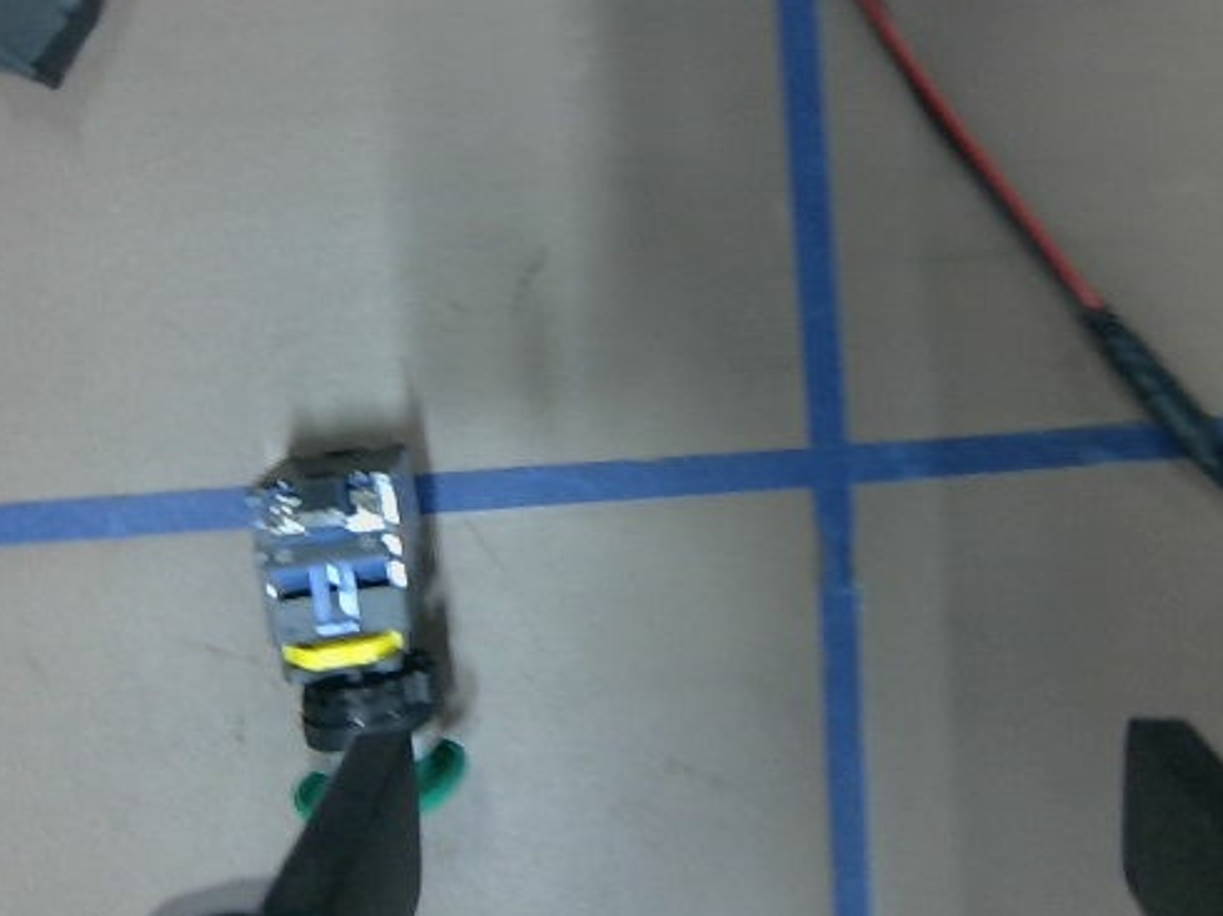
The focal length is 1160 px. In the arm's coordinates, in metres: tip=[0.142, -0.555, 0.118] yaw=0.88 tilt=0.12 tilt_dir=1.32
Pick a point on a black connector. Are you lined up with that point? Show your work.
Black connector: pixel (33, 8)
Spot straight below the gripper: (672, 538)
Error right in the picture ≈ -0.135 m
Error up in the picture ≈ 0.124 m
Picture right, in the arm's axes = (cos(yaw), sin(yaw)) = (cos(0.88), sin(0.88)) = (0.637, 0.771)
Picture up, in the arm's axes = (-sin(yaw), cos(yaw)) = (-0.771, 0.637)
Move = error right * picture right + error up * picture up = -0.135 * (0.637, 0.771) + 0.124 * (-0.771, 0.637) = (-0.182, -0.025) m
Goal = tip + move = (0.142, -0.555) + (-0.182, -0.025) = (-0.040, -0.580) m
Length of the move = sqrt((-0.182)^2 + (-0.025)^2) = 0.184 m
Lined up (within 0.02 m)? 0.184 >= 0.02, so no
